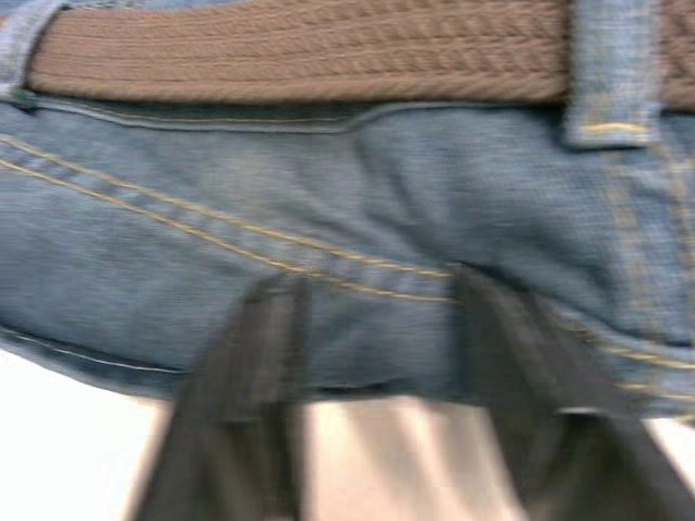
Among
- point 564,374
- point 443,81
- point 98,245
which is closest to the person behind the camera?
point 564,374

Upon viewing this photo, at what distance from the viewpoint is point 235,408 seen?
0.198ft

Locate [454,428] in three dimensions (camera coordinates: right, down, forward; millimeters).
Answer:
(26, 41, 105)

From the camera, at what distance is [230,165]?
0.120 meters

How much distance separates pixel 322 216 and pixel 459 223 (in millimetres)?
35

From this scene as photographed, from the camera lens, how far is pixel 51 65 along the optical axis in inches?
5.31

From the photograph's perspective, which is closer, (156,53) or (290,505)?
(290,505)

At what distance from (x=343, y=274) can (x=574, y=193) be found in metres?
0.053

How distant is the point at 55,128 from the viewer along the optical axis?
13.7cm

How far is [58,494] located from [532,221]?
136mm

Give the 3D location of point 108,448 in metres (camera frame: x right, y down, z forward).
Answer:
(-0.065, 0.051, 0.116)

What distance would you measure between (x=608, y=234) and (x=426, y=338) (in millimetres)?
43

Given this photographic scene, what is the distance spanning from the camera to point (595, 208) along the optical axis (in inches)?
3.25

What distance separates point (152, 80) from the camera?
123 mm

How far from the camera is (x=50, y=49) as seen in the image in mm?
136

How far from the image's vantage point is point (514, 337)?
0.074 m

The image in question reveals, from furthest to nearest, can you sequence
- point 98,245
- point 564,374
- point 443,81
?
point 98,245
point 443,81
point 564,374

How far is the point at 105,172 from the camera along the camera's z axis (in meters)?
0.129

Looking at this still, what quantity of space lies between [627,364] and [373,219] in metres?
0.061

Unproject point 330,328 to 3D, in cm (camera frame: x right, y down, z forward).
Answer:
(-0.4, 1.6, 10.4)

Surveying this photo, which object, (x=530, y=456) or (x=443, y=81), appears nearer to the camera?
(x=530, y=456)
